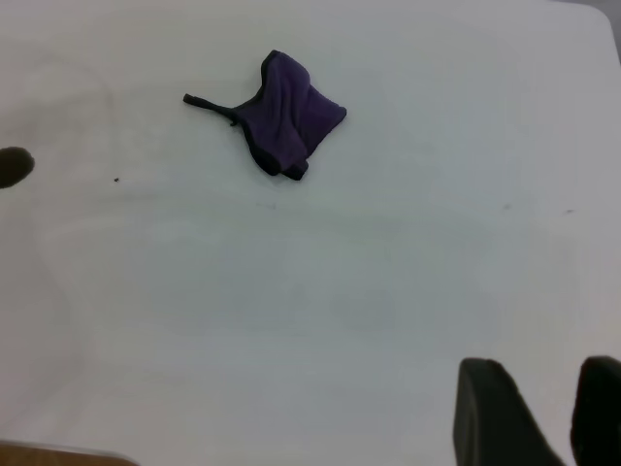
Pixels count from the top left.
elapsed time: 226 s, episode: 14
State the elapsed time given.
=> The elapsed time is 226 s.
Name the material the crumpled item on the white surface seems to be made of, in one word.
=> Fabric
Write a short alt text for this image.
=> A small purple cloth lies on a white tabletop near a robot gripper.
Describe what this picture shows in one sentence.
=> A crumpled dark purple cloth lies on a mostly bare white surface, with a dark round spot at the left edge and two black gripper fingers at the lower right.
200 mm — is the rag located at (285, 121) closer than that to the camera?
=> Nope
